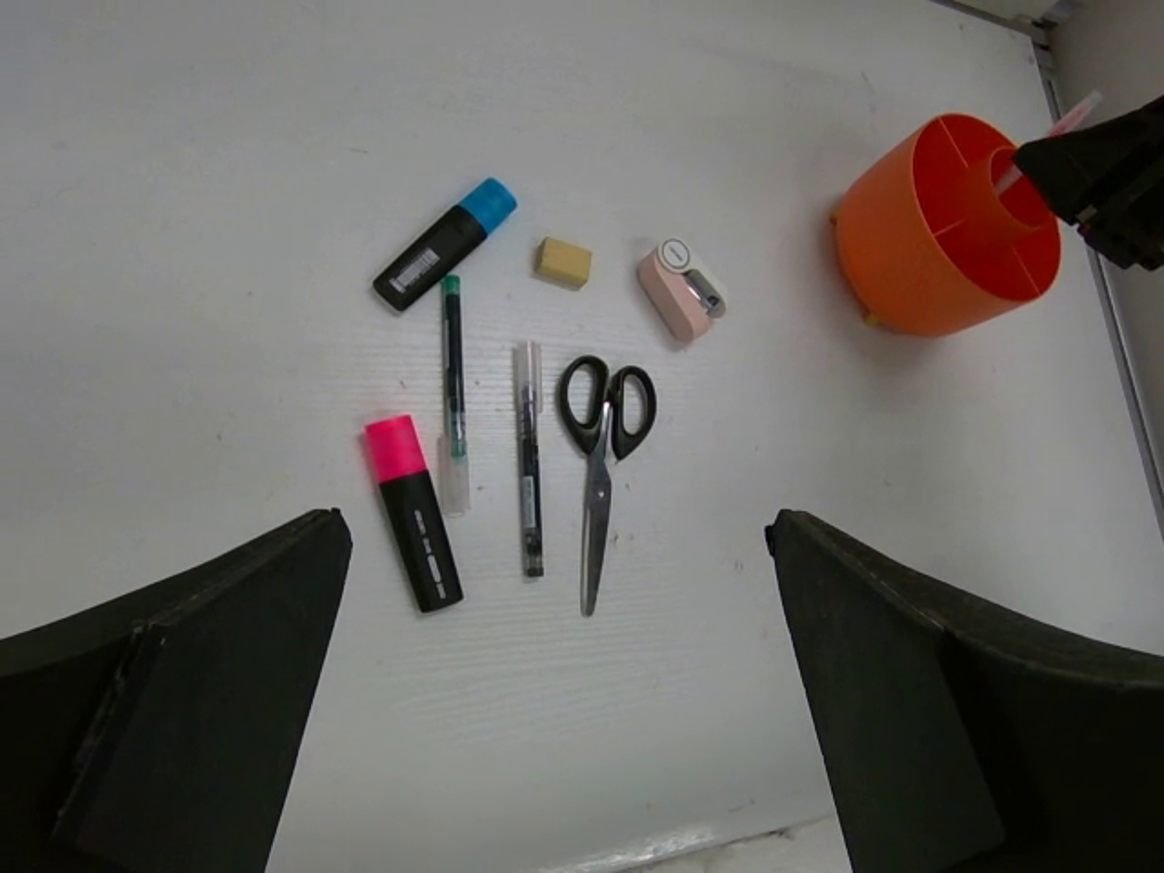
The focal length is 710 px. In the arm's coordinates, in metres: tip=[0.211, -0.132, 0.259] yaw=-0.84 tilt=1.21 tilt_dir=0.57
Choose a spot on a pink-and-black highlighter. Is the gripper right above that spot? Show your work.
Pink-and-black highlighter: at (413, 513)
Spot straight below the gripper: (393, 606)
Gap right in the picture ≈ 0.005 m
Gap up in the picture ≈ 0.046 m
Picture right, in the arm's axes = (cos(yaw), sin(yaw)) = (cos(-0.84), sin(-0.84)) = (0.667, -0.745)
Picture up, in the arm's axes = (-sin(yaw), cos(yaw)) = (0.745, 0.667)
Move = gap right × picture right + gap up × picture up = 0.005 × (0.667, -0.745) + 0.046 × (0.745, 0.667) = (0.038, 0.027) m
Target = tip + move = (0.211, -0.132) + (0.038, 0.027) = (0.249, -0.105) m
Distance to move = √(0.038² + 0.027²) = 0.047 m
Lined up (within 0.02 m)? 0.047 ≥ 0.02, so no
